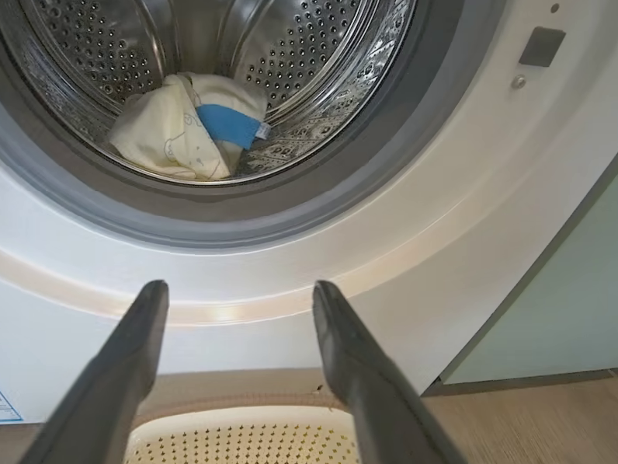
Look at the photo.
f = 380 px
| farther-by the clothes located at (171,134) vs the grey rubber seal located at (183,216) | 6.4cm |
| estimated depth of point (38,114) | 23.9cm |
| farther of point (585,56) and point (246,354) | point (246,354) |
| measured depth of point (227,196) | 32.4cm |
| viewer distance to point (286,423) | 40.8cm |
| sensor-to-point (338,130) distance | 32.9cm |
